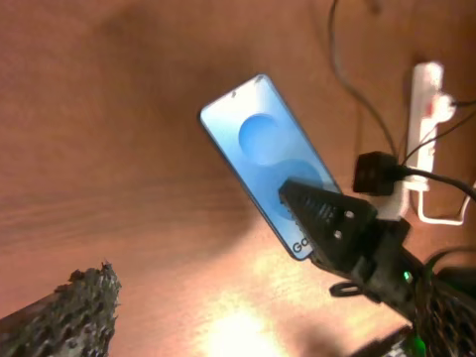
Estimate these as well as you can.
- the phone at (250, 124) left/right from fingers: Left: 0.019 m.
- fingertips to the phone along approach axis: 0.198 m.
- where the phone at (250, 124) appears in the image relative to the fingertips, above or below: Above.
